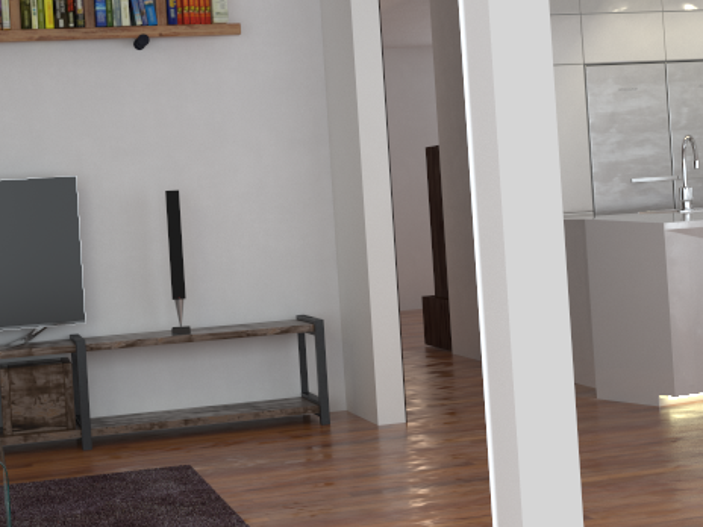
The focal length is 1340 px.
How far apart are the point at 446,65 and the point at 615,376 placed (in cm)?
290

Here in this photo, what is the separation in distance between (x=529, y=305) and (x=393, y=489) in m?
3.28

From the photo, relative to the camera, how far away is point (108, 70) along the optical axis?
258 inches

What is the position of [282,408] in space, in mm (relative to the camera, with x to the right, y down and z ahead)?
(-334, 695, 6513)

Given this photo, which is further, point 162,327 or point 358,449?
point 162,327

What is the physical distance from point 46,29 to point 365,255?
1864 mm

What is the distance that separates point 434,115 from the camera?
12929 millimetres

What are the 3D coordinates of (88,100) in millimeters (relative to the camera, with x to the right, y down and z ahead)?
(-1290, -798, 6517)

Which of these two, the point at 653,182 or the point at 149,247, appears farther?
the point at 653,182

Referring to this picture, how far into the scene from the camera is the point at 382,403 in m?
6.42

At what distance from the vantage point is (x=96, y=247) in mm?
6549

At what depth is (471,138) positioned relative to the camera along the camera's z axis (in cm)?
186

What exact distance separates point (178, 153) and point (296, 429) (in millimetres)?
1478

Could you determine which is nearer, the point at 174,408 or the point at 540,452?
the point at 540,452

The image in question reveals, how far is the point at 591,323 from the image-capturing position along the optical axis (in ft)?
22.3

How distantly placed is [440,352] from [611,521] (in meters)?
4.93

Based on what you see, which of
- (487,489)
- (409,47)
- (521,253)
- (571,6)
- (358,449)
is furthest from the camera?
(409,47)

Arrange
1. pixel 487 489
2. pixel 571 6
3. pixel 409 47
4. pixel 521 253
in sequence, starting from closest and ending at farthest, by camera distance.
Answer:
pixel 521 253
pixel 487 489
pixel 571 6
pixel 409 47

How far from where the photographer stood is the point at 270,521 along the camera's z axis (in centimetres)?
459

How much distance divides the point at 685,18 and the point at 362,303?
3.36 metres

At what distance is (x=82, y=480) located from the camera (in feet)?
17.7

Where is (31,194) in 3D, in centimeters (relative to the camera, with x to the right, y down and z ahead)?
(-151, -32, 627)

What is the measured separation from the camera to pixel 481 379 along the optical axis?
7785 millimetres
